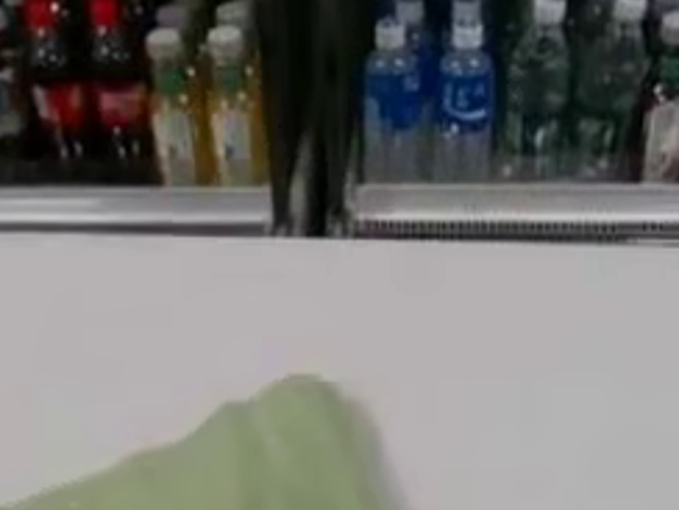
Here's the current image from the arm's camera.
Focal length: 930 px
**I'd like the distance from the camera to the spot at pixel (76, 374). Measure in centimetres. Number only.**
27.7

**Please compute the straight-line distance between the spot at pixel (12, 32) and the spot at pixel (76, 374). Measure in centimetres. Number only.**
93.6

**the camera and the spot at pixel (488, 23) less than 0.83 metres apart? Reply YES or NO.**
NO

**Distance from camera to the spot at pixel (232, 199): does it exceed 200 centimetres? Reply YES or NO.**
NO

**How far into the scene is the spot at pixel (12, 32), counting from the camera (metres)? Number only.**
1.109

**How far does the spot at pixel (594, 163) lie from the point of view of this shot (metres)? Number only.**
1.081

